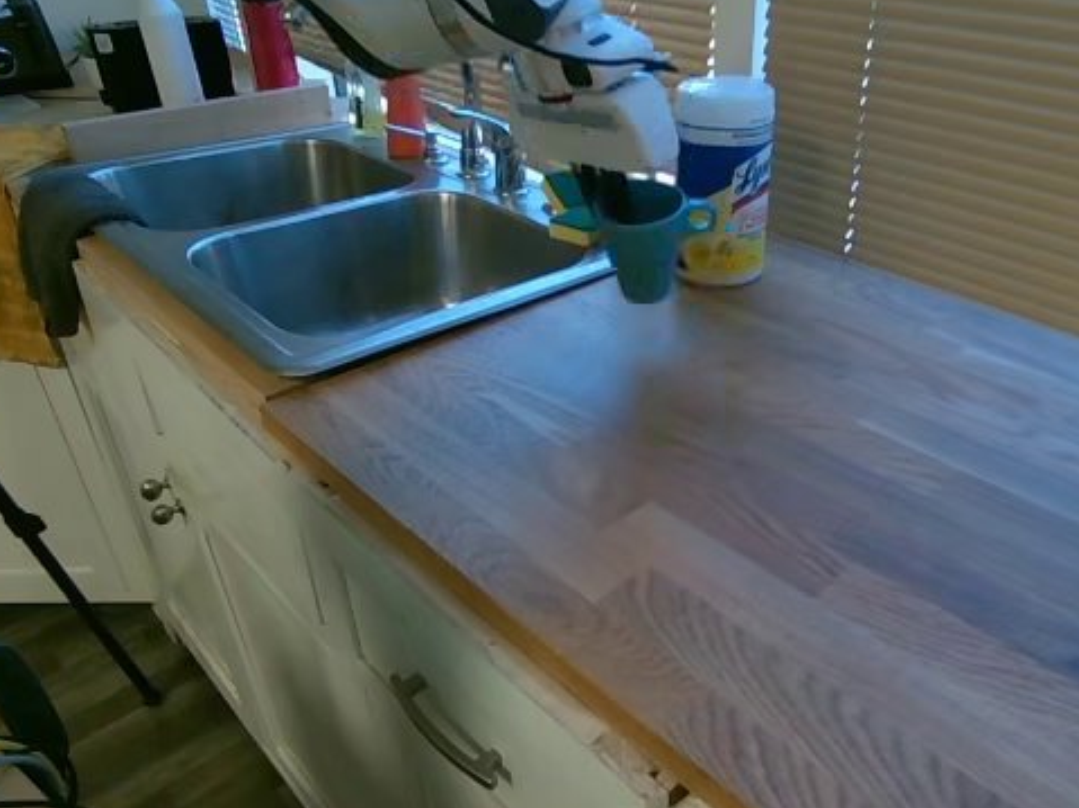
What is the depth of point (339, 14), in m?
0.63
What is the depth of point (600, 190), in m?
0.81
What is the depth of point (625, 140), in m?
0.73
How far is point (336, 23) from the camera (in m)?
0.64
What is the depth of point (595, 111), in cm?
74.1
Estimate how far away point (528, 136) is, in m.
0.83
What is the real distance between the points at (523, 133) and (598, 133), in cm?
11.7
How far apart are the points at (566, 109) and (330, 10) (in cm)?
21.0
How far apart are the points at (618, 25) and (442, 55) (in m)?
0.15
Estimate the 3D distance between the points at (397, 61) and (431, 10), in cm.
6.3
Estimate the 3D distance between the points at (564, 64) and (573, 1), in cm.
4.8
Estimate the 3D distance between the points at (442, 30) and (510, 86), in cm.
18.4
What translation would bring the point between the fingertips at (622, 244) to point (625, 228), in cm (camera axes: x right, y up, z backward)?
0.3, 1.1, 2.1
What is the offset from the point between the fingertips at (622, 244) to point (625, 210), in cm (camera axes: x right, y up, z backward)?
0.3, 2.5, 3.2
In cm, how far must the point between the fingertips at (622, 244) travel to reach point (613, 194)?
6.3
